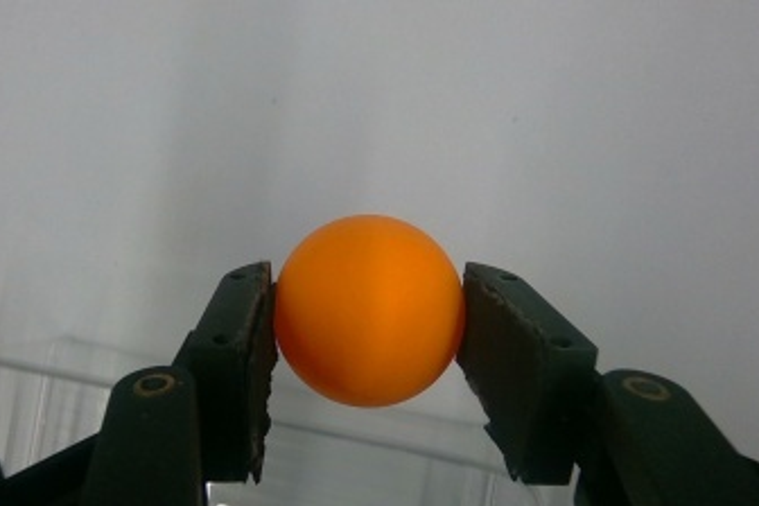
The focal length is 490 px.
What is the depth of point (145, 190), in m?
0.28
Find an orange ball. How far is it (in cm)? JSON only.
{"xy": [369, 301], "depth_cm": 8.0}
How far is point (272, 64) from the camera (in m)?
0.27
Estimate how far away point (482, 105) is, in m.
0.25
